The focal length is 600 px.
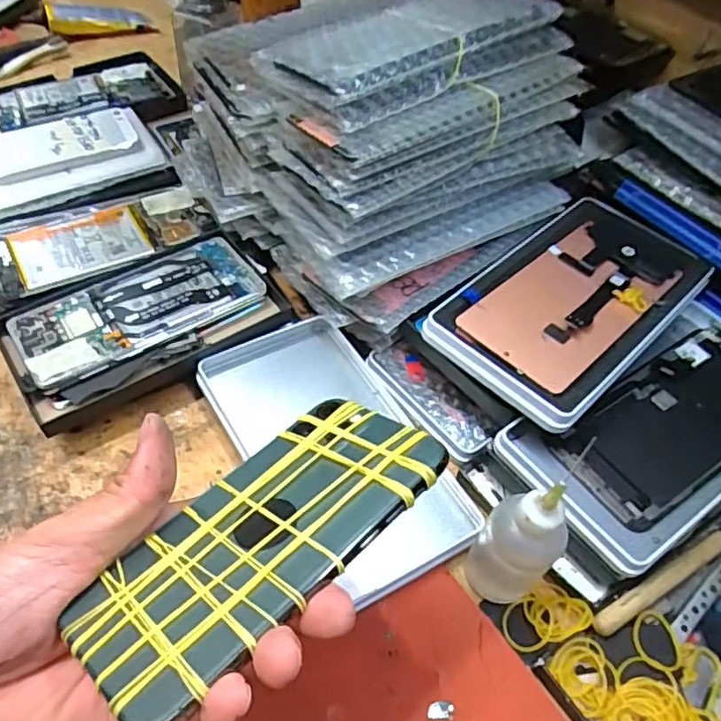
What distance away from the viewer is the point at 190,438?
0.377 m

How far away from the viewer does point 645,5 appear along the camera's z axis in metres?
0.443

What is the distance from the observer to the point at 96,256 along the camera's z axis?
0.433m

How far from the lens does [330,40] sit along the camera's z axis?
0.363 m

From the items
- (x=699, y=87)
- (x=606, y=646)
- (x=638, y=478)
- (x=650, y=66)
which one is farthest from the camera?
(x=650, y=66)

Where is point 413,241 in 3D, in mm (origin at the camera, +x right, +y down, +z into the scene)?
(33, -75, 398)

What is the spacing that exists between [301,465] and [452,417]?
168mm

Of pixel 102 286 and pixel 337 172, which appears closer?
pixel 337 172

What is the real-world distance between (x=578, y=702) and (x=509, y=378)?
0.545 feet

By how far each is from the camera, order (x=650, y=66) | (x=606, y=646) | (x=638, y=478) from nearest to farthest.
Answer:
(x=606, y=646)
(x=638, y=478)
(x=650, y=66)

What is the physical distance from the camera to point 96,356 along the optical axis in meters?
0.366

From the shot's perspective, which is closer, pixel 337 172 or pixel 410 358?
pixel 337 172

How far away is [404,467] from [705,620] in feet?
0.697

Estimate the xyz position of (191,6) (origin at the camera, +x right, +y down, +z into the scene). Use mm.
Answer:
(-151, -312, 554)

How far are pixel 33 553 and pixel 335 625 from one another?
4.23 inches

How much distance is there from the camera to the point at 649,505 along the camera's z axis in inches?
13.18

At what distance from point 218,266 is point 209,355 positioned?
2.98 inches

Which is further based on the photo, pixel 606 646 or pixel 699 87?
pixel 699 87

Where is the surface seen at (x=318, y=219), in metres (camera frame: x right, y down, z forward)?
(-0.027, -0.088, 0.387)

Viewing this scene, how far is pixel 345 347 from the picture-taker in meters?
0.416

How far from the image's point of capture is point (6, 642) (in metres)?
0.186

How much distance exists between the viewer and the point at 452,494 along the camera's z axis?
0.357 m

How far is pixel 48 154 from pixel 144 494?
40.2 cm
